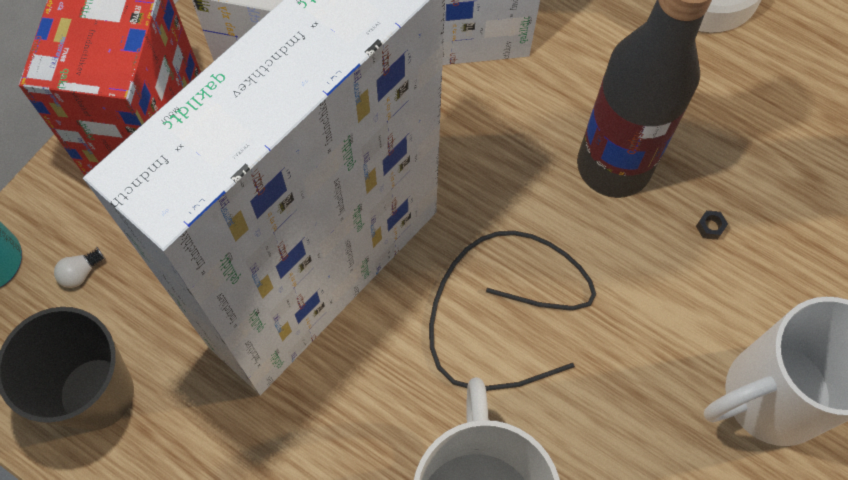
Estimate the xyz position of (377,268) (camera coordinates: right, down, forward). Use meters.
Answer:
(-0.034, 0.021, 0.719)

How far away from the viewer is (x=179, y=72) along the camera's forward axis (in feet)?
2.269

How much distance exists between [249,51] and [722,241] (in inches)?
16.71

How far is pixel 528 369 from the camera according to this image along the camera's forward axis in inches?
27.65

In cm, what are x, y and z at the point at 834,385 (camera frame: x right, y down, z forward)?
(28.9, 10.2, 68.2)

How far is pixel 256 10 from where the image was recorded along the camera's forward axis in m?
0.602

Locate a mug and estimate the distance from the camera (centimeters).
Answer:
[807, 367], 70.0 centimeters

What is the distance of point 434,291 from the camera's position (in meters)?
0.724

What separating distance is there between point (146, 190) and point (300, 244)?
5.27 inches

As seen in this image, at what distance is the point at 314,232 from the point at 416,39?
0.133m

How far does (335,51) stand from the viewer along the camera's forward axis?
46.8 centimetres

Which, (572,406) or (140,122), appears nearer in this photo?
(140,122)

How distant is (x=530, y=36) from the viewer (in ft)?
2.535

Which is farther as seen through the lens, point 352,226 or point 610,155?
point 610,155

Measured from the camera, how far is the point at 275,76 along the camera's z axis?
0.463 meters

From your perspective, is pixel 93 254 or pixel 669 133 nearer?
pixel 669 133

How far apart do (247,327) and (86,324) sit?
134mm

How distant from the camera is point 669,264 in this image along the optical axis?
0.733 m
